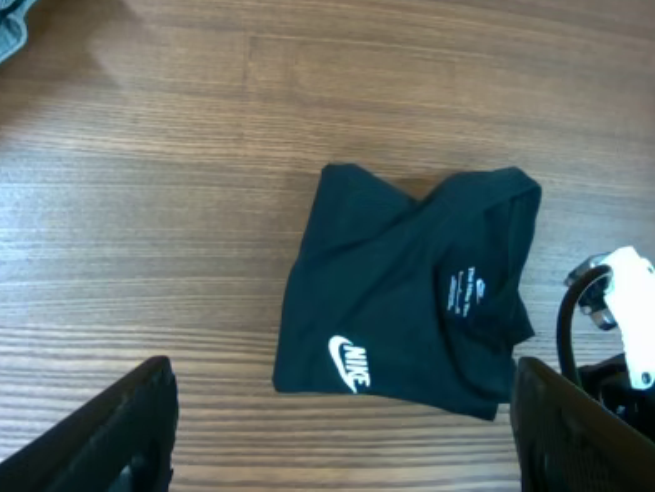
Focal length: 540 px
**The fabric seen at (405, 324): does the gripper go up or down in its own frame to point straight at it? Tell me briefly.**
Go down.

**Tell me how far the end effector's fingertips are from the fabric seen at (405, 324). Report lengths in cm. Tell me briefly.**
28.9 cm.

